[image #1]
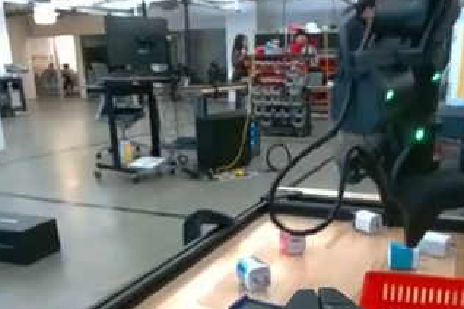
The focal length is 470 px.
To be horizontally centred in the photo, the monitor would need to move right.
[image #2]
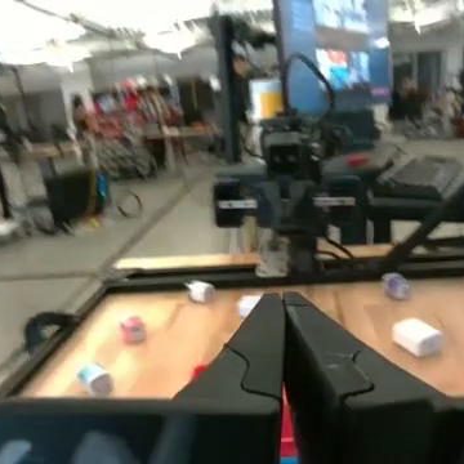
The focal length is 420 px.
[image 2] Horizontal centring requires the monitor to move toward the left.
